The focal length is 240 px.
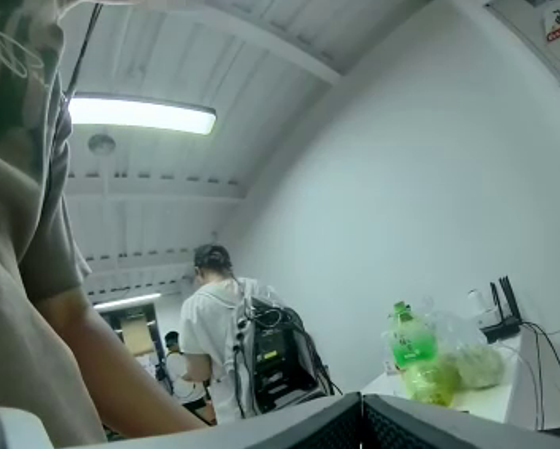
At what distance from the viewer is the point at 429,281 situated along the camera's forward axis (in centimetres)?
107.6

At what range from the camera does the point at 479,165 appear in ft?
2.914

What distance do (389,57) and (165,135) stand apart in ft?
6.125

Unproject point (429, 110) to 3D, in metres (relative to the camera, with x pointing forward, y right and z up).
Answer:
(1.135, 0.766, 0.679)

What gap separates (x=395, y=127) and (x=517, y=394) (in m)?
1.442

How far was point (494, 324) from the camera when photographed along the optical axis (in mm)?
636

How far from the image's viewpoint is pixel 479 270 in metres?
0.849

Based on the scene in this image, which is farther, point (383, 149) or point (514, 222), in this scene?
point (383, 149)

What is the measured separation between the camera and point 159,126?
1602mm

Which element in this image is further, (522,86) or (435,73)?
(435,73)

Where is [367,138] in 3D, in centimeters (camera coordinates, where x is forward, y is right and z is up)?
(150.0, 53.6, 58.0)

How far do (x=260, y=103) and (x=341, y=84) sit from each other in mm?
701

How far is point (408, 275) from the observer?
1186 millimetres

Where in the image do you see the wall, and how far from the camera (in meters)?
[483,184], 0.872 meters

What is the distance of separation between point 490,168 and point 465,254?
1.448 feet

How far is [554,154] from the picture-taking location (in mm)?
591

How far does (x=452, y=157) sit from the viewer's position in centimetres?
101.1

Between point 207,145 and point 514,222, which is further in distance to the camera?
point 207,145
